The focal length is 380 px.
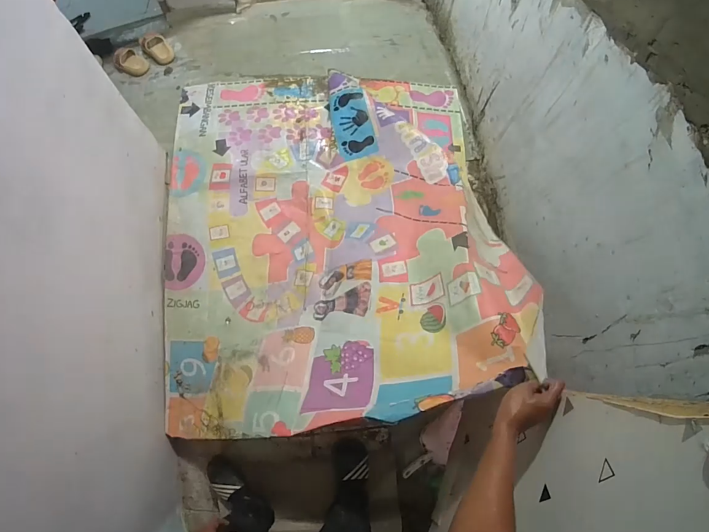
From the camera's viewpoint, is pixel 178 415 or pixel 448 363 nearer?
pixel 448 363

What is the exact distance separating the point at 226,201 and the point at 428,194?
0.74 meters

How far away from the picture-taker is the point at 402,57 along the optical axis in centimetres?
157.4

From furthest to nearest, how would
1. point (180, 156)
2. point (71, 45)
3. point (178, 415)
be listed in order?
point (180, 156) > point (178, 415) > point (71, 45)

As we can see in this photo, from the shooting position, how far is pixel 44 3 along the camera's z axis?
48.9 cm

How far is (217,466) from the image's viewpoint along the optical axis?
42.14 inches

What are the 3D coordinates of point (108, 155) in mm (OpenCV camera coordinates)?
(-702, -313, 892)

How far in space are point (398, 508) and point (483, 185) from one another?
1.24 meters

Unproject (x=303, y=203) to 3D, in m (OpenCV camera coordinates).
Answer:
(-0.183, -0.227, 1.354)

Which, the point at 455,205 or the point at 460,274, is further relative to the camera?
the point at 455,205

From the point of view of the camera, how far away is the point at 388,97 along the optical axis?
147.2 cm

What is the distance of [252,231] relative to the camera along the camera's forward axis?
1334 millimetres

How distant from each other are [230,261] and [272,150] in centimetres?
46.3

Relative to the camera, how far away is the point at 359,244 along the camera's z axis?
119.6 cm

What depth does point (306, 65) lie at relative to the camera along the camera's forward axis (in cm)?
153.6

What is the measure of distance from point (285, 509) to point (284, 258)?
2.927ft

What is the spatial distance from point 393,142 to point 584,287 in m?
0.84

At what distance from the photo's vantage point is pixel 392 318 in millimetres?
981

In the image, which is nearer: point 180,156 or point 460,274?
point 460,274

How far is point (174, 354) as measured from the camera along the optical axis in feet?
3.90

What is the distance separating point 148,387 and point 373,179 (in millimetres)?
1041

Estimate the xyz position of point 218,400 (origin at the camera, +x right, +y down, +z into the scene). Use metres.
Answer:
(-0.388, 0.407, 1.026)

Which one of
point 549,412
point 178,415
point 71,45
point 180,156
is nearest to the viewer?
point 549,412
